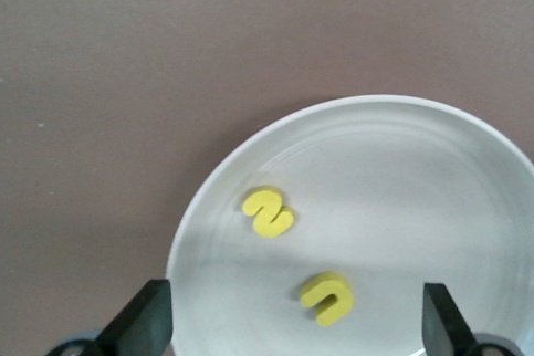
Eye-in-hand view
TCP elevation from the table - 61 mm
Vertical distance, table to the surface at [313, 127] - 15 mm
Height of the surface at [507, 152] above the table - 25 mm
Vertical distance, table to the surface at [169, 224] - 0 mm
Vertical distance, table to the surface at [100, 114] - 0 mm
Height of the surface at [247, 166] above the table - 17 mm
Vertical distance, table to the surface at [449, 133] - 16 mm
